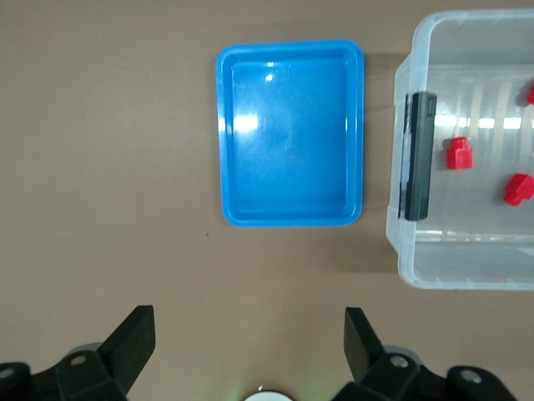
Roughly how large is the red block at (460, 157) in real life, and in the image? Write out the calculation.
Actual span ~ 5.7 cm
Edge pixels: (460, 137), (460, 169)
Span in pixels = 169 - 137 = 32 px
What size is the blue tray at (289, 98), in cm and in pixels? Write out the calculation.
Actual span ~ 33.0 cm
Edge pixels: (289, 42), (292, 225)
Span in pixels = sqrt((292 - 289)**2 + (225 - 42)**2) = 183 px
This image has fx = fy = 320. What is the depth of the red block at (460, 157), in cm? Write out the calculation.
Depth = focal length * actual span / span in pixels = 320 * 5.7 / 32 = 57.0 cm
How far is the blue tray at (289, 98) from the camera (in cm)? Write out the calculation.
Depth = focal length * actual span / span in pixels = 320 * 33.0 / 183 = 57.7 cm
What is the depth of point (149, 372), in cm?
71.9
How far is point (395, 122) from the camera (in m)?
0.602
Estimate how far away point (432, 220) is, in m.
0.630
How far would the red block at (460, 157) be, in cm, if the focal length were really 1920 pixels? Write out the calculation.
Depth = focal length * actual span / span in pixels = 1920 * 5.7 / 32 = 342.0 cm
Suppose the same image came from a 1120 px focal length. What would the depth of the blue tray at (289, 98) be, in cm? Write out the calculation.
Depth = focal length * actual span / span in pixels = 1120 * 33.0 / 183 = 202.0 cm
